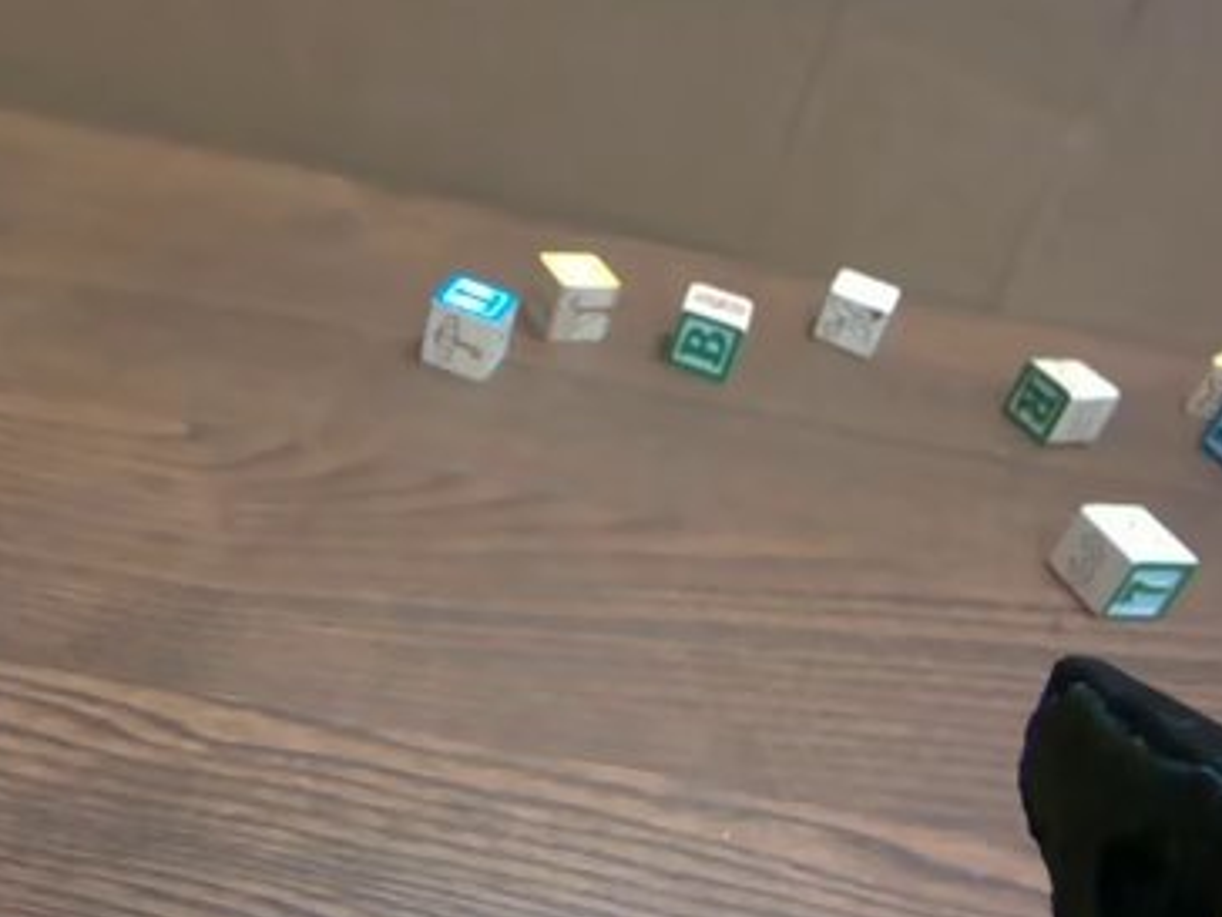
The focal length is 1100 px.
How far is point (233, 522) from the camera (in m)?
0.361
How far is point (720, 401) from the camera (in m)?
0.489
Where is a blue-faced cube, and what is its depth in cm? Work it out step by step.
Position in the image: (475, 307)
Opposite edges: (455, 369), (485, 280)
Size in the image = sqrt((485 - 455)^2 + (369 - 280)^2) = 94 px
True size ≈ 4.0 cm
Depth = focal length * true size / size in the image = 1100 * 4.0 / 94 = 46.8 cm
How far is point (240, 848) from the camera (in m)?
0.263
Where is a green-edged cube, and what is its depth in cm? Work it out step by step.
Position in the image: (706, 344)
Opposite edges: (695, 374), (724, 295)
Size in the image = sqrt((724 - 695)^2 + (374 - 295)^2) = 84 px
True size ≈ 3.8 cm
Depth = focal length * true size / size in the image = 1100 * 3.8 / 84 = 49.8 cm
